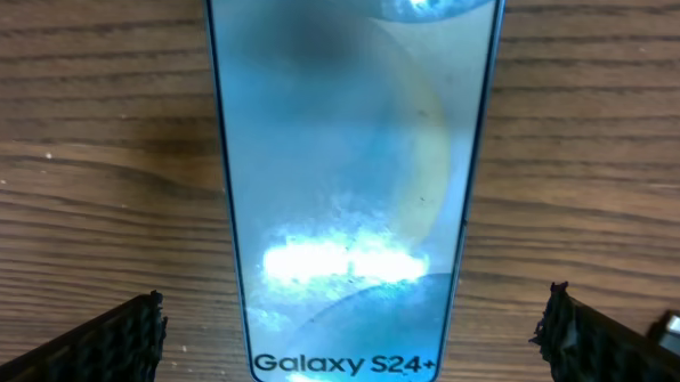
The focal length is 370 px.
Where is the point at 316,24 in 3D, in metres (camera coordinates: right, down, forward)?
(-0.006, -0.042, 0.093)

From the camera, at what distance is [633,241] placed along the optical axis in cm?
13.1

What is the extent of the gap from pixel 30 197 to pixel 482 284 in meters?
0.161

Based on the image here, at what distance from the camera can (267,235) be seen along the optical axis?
0.120 meters

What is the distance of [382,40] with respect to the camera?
3.73 inches

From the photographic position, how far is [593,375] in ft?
0.258

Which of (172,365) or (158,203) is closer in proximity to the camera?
(158,203)

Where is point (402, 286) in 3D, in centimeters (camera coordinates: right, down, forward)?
(2.1, 3.3, 12.8)

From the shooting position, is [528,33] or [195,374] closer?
[528,33]

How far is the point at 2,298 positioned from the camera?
0.459 feet

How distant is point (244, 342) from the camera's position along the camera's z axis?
151mm

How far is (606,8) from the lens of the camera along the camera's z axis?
100mm

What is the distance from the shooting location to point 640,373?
0.225ft

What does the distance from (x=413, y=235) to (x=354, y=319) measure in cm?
4.0

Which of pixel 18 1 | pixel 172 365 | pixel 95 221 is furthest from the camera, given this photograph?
pixel 172 365

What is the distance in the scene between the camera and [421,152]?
0.108m

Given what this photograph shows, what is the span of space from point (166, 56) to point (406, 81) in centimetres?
6.8

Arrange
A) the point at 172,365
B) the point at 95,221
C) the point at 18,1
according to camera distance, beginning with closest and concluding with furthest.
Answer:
the point at 18,1
the point at 95,221
the point at 172,365

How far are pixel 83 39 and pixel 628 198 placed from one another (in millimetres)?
177

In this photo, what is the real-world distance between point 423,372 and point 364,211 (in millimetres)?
76

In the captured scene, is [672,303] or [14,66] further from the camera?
[672,303]

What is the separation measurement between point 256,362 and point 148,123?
9.6 centimetres

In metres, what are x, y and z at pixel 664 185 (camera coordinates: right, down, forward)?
(0.109, -0.002, 0.122)
